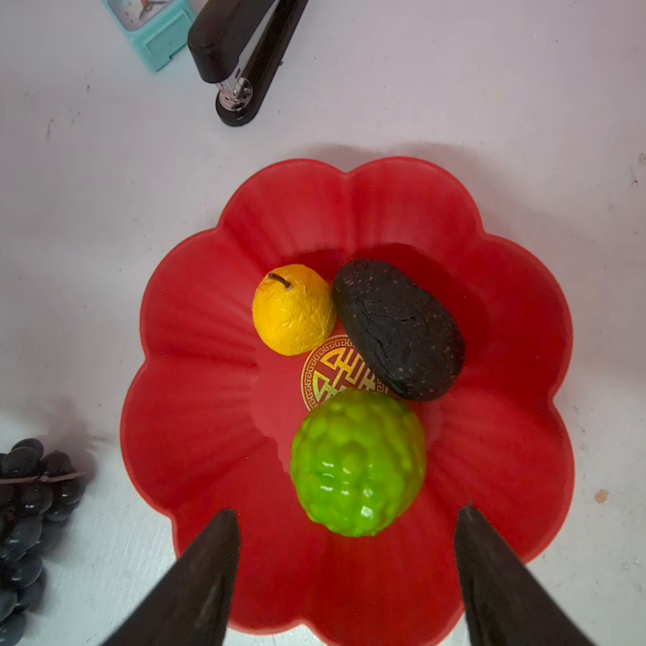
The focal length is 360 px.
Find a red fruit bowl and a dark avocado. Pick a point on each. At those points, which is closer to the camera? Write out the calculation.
Red fruit bowl: pixel (222, 398), depth ≈ 25.1 cm
Dark avocado: pixel (401, 328), depth ≈ 19.0 cm
Comparison: 19.0 < 25.1
Closer to the camera: dark avocado
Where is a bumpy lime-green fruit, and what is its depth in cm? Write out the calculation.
Position in the image: (358, 447)
Edges: (291, 457), (424, 470)
Apparent span = √((424 - 291)² + (470 - 457)²) = 134 px
Real span ≈ 6.7 cm
Depth = focal length · real span / apparent span = 360 · 6.7 / 134 = 18.0 cm
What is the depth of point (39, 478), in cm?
23.4
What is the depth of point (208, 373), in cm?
24.8
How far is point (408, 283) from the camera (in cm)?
20.0
